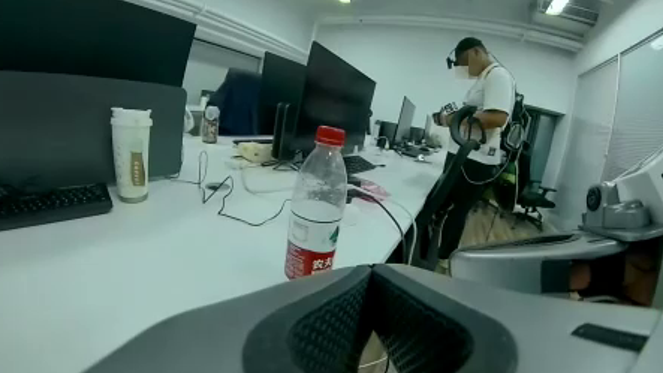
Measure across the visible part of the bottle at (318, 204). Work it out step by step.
Physical size ≈ 5.8 cm
Opposite edges: (292, 200), (343, 208)
Size in the image = √((343 − 292)² + (208 − 200)²) = 52 px
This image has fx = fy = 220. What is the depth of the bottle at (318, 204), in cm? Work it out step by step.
Depth = focal length × physical size / size in the image = 220 × 5.8 / 52 = 24.5 cm
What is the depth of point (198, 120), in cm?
244.5
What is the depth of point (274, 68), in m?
0.90
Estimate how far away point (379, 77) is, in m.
3.76
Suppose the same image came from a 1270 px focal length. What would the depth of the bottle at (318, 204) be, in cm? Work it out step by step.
Depth = focal length × physical size / size in the image = 1270 × 5.8 / 52 = 141.7 cm
